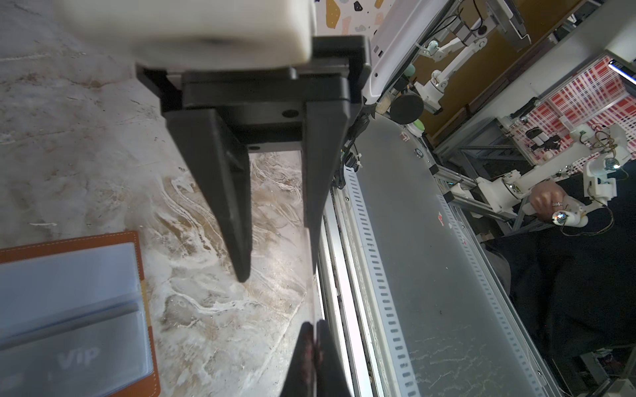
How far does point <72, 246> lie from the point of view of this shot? 8.6 in
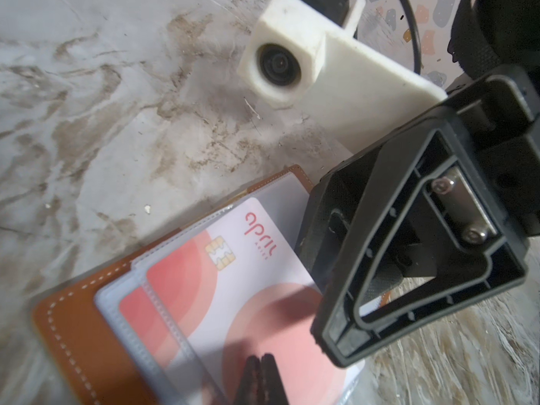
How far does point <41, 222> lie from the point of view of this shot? 3.7 in
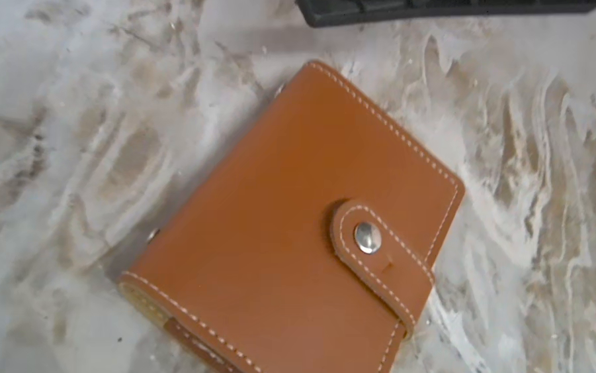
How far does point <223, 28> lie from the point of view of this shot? 7.3 in
